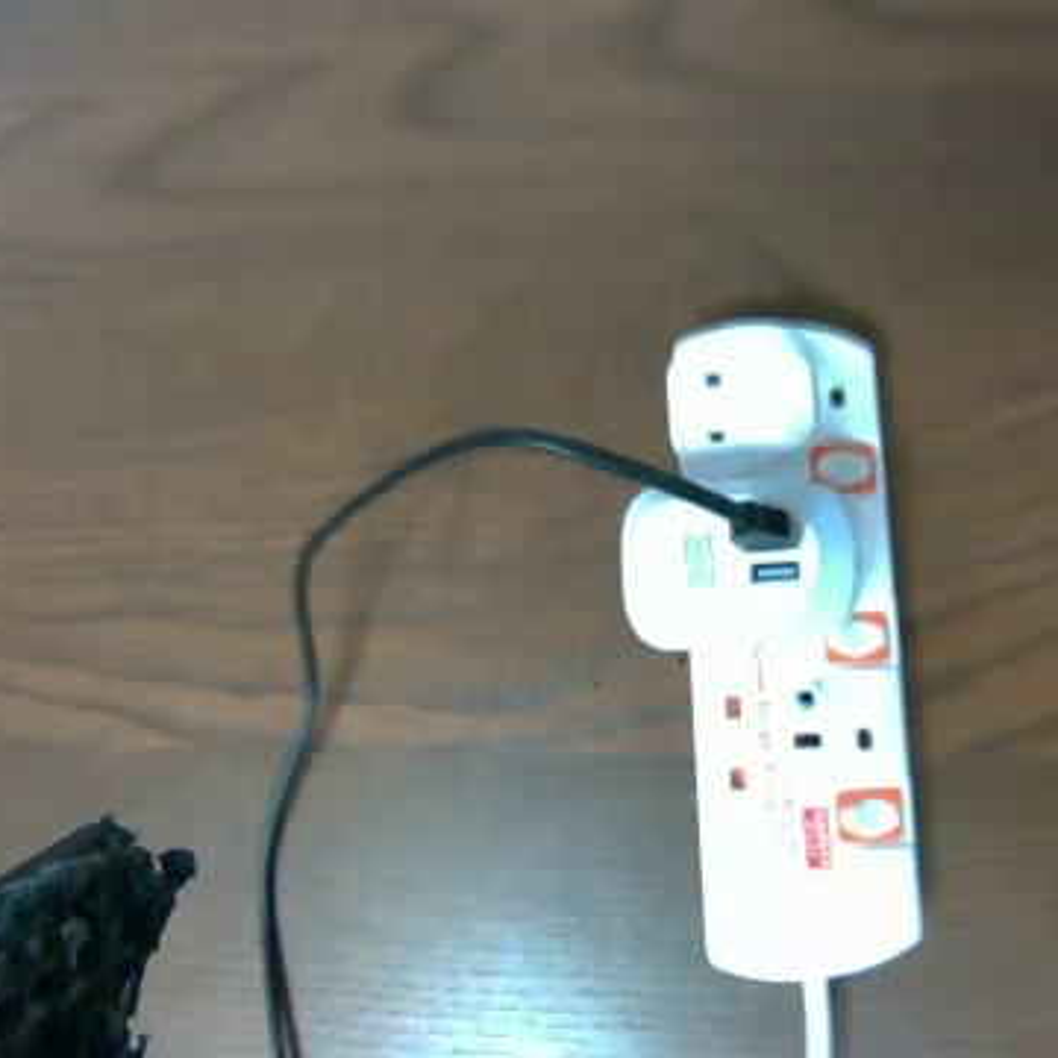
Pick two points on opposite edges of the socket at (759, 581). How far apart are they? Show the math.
Actual size ~ 21.1 cm
Edges: (738, 321), (793, 980)
Size in pixels = sqrt((793 - 738)**2 + (980 - 321)**2) = 661 px
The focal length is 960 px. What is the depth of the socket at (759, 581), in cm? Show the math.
Depth = focal length * actual size / size in pixels = 960 * 21.1 / 661 = 30.6 cm
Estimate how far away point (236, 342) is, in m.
0.40
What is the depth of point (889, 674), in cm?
30.2
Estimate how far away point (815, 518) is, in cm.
27.6
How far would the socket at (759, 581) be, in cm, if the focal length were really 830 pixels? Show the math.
Depth = focal length * actual size / size in pixels = 830 * 21.1 / 661 = 26.5 cm
